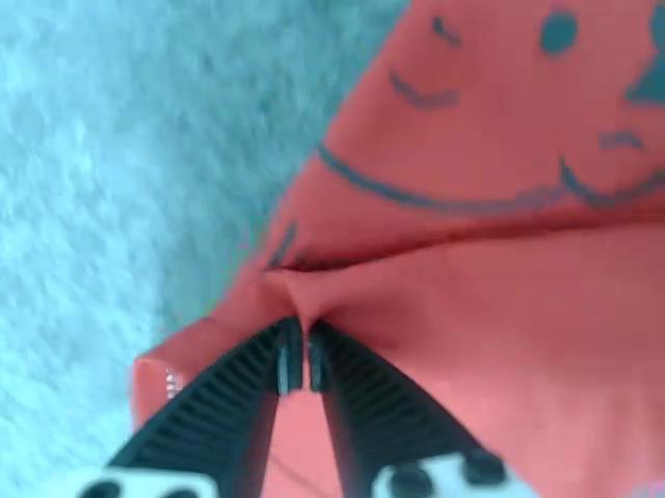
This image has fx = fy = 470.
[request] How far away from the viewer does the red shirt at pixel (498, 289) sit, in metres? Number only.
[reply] 0.129
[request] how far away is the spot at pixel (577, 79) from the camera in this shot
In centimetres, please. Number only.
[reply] 11.3
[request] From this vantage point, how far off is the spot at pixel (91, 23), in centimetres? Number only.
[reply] 12.5
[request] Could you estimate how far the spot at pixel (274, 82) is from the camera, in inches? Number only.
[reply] 4.9
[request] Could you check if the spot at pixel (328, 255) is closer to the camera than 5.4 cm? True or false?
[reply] false
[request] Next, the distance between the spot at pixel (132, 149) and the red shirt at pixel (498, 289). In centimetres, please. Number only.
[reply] 11.0
